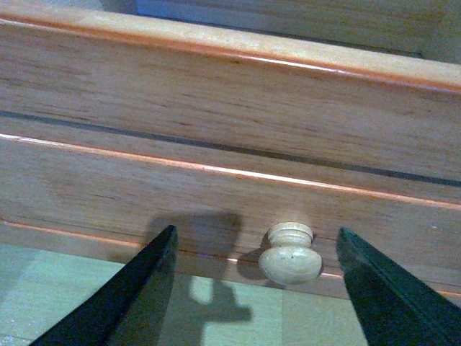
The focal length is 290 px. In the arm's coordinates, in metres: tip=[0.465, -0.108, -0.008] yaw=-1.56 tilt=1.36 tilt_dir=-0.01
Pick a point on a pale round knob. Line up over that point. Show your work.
Pale round knob: at (289, 254)
Spot straight below the gripper: (255, 237)
Gap right in the image ≈ 0.013 m
Gap up in the image ≈ -0.003 m
Image right, in the arm's axes = (cos(yaw), sin(yaw)) = (cos(-1.56), sin(-1.56)) = (0.011, -1.000)
Image up, in the arm's axes = (-sin(yaw), cos(yaw)) = (1.000, 0.011)
Move = gap right × image right + gap up × image up = 0.013 × (0.011, -1.000) + (-0.003) × (1.000, 0.011) = (-0.003, -0.013) m
Target = tip + move = (0.465, -0.108) + (-0.003, -0.013) = (0.462, -0.121) m
Distance to move = √((-0.003)² + (-0.013)²) = 0.013 m
Lined up before the move (within 0.02 m)? 0.013 < 0.02, so yes
